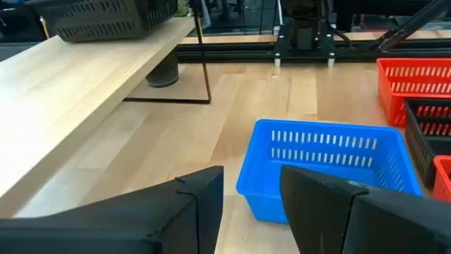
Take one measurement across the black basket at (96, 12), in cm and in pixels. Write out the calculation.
True size ≈ 17.3 cm
Edges: (41, 16), (176, 6)
Size in pixels = √((176 − 41)² + (16 − 6)²) = 135 px
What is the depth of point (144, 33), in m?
0.31
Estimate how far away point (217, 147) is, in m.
0.39
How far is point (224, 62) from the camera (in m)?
0.63
